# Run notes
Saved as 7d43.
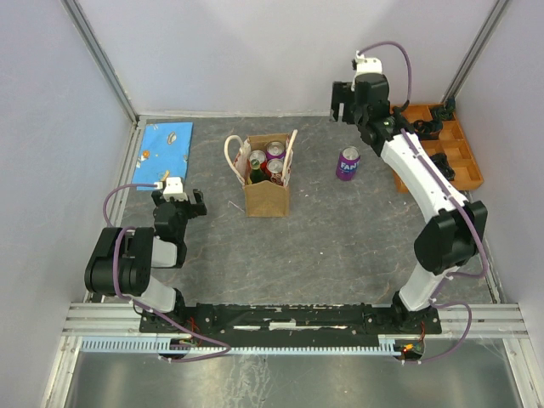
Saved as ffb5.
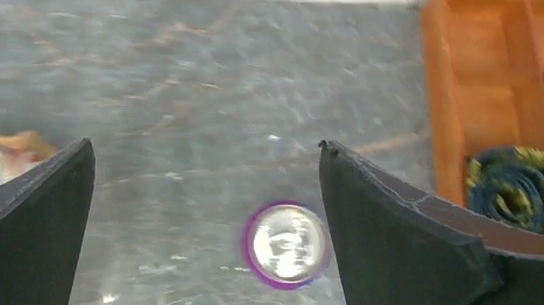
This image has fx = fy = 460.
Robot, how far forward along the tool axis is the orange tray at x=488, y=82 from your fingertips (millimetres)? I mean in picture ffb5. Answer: 228 mm
